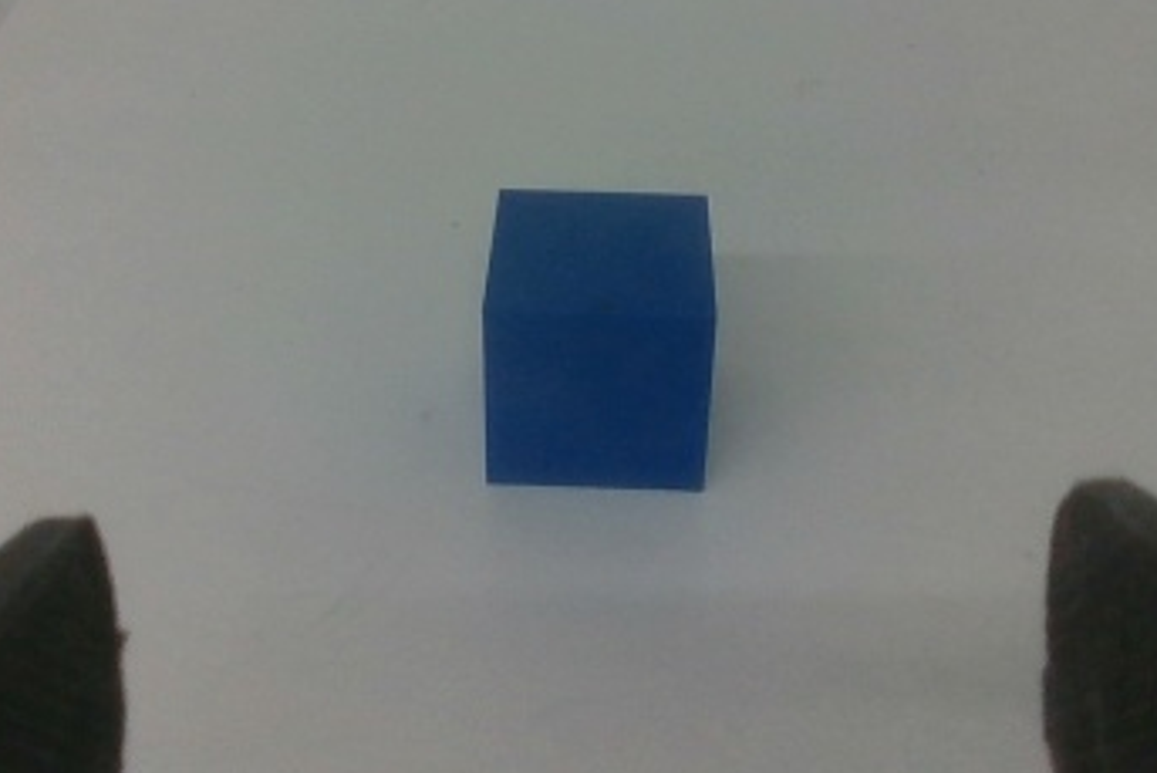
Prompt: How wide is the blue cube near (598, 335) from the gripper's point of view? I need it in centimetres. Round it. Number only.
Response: 5

